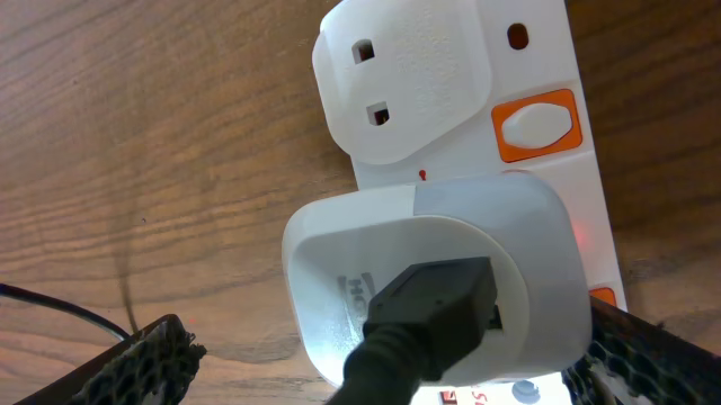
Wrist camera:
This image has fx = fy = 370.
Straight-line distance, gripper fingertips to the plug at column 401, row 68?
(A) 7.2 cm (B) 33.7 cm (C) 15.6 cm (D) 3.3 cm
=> (A)
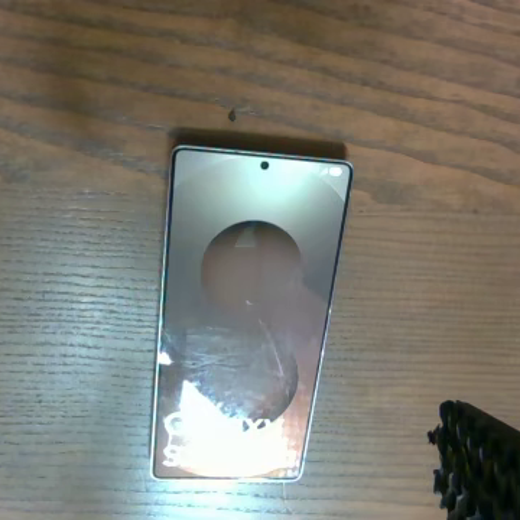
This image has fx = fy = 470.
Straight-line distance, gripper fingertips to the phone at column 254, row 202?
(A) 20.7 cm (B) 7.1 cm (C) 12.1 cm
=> (C)
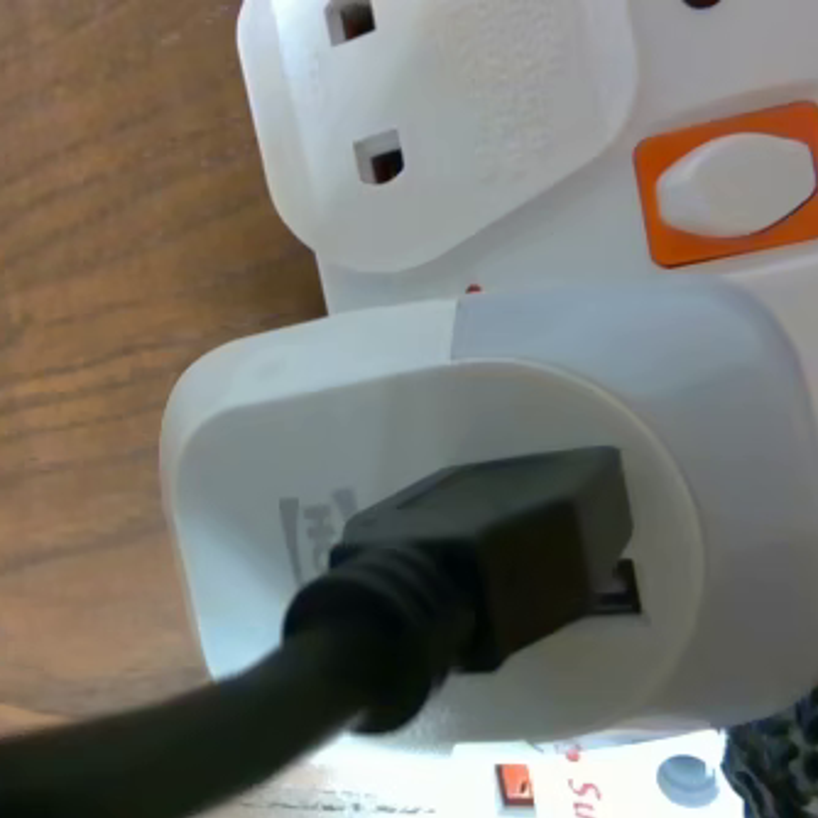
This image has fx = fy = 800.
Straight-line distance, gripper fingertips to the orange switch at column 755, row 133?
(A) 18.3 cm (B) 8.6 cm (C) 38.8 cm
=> (B)
